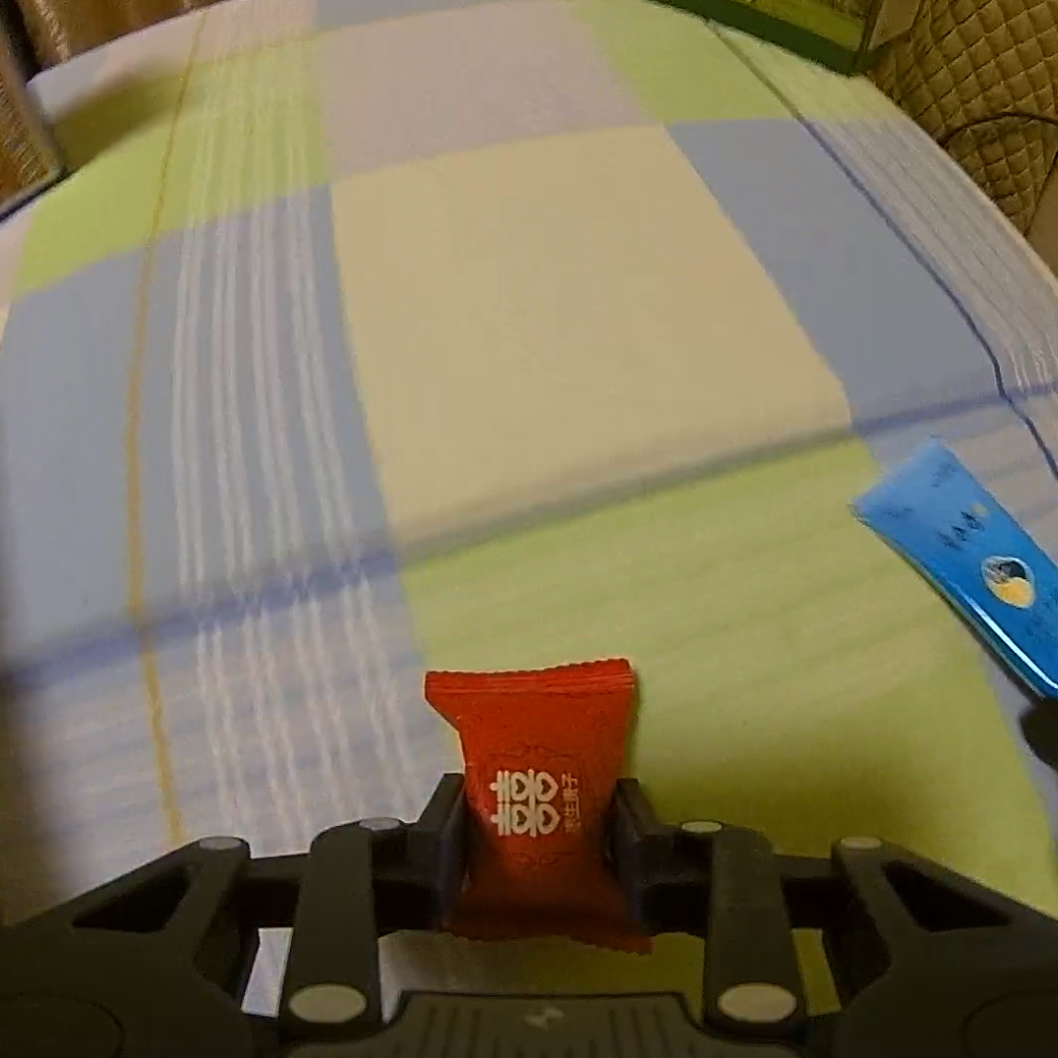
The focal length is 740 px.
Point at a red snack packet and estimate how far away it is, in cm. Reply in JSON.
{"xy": [542, 739], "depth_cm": 15.2}
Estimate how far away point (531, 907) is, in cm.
13.9
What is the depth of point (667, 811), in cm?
17.0
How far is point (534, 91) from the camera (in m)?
0.275
